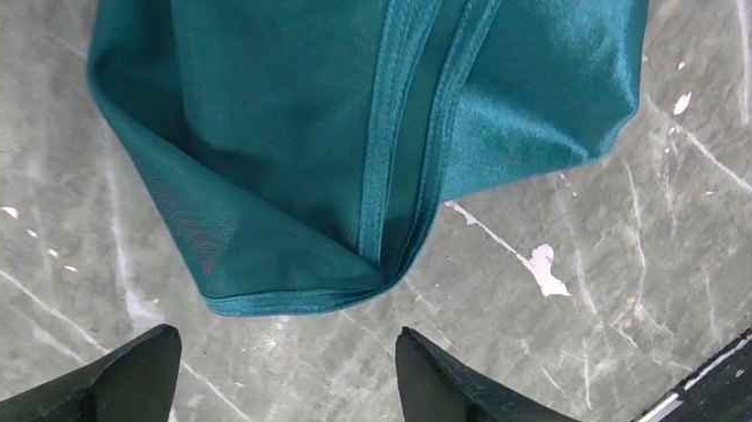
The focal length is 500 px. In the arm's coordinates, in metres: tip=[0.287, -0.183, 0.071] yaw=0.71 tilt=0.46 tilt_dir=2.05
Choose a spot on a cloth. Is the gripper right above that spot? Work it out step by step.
Cloth: at (311, 117)
Going straight down, the gripper lands at: (279, 288)
Offset right in the image: about 0.013 m
Offset up in the image: about 0.057 m
Image right, in the arm's axes = (cos(yaw), sin(yaw)) = (cos(0.71), sin(0.71)) = (0.758, 0.652)
Image up, in the arm's axes = (-sin(yaw), cos(yaw)) = (-0.652, 0.758)
Move = offset right * image right + offset up * image up = 0.013 * (0.758, 0.652) + 0.057 * (-0.652, 0.758) = (-0.027, 0.052) m
New position = tip + move = (0.287, -0.183) + (-0.027, 0.052) = (0.260, -0.131) m
Length of the move = sqrt((-0.027)^2 + 0.052^2) = 0.059 m
Lined up (within 0.02 m)? 0.059 >= 0.02, so no
